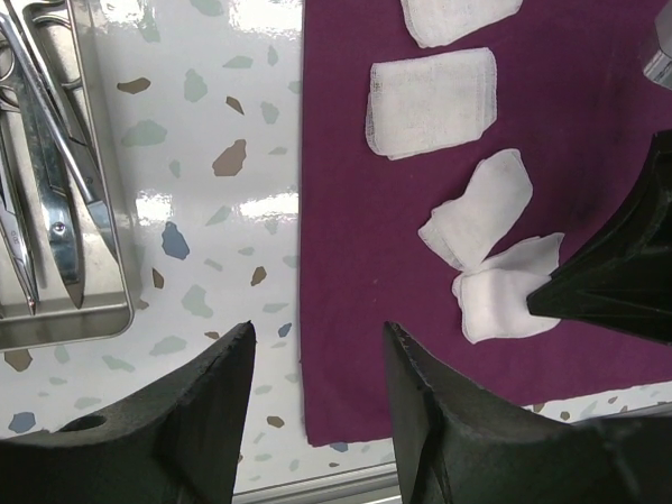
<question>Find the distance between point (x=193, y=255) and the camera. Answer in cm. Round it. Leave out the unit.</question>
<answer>24</answer>
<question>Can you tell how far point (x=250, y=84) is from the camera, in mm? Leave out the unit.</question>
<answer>212</answer>
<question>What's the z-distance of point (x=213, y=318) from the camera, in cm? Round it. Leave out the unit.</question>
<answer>25</answer>
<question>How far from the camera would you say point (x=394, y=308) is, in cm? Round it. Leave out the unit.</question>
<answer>28</answer>
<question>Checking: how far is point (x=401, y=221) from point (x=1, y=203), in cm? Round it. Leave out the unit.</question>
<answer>20</answer>
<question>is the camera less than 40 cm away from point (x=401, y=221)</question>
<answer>yes</answer>
